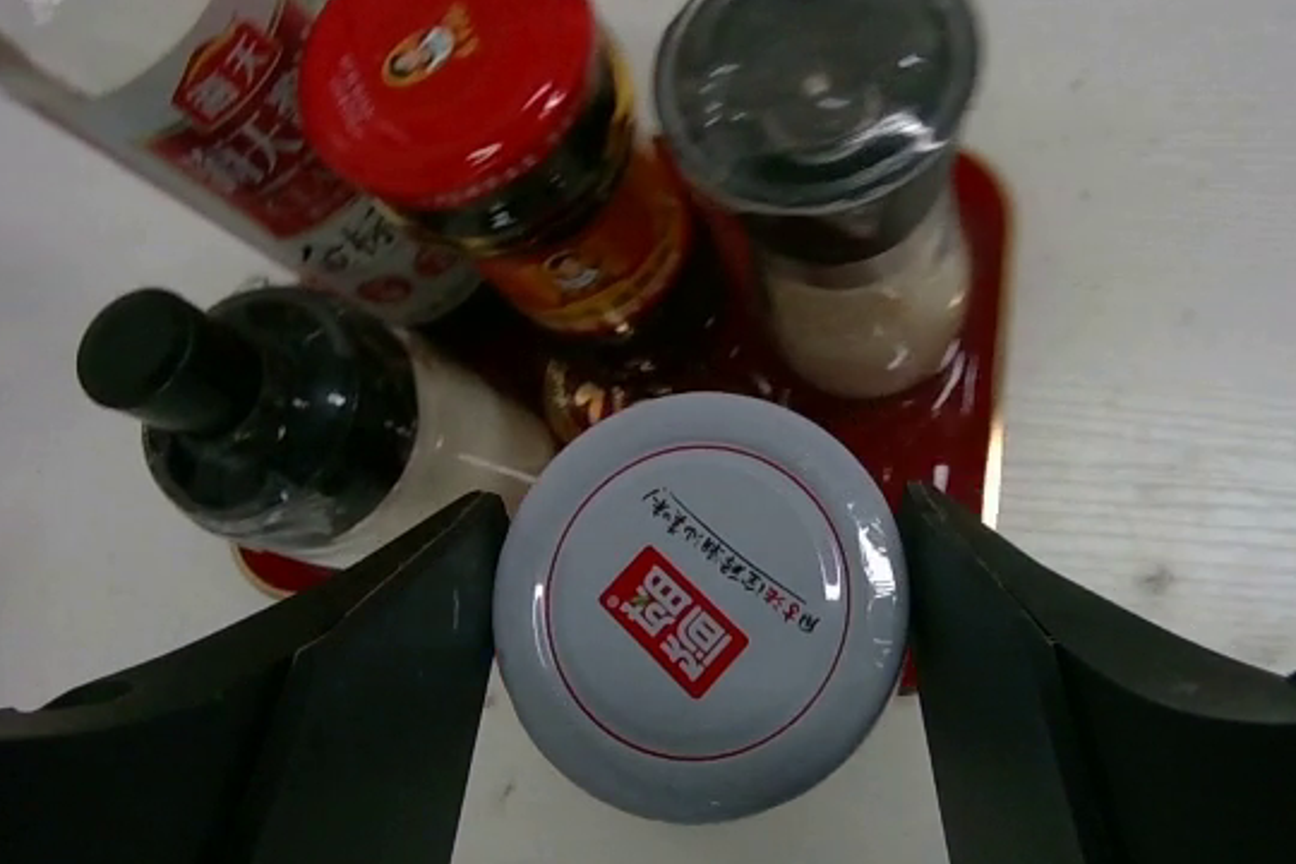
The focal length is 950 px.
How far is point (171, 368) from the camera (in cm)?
17.5
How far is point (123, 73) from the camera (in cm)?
18.3
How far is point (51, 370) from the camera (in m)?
0.366
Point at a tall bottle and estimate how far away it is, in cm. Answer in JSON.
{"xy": [135, 8], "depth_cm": 17.8}
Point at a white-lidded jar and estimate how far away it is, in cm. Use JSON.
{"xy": [699, 582], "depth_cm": 12.3}
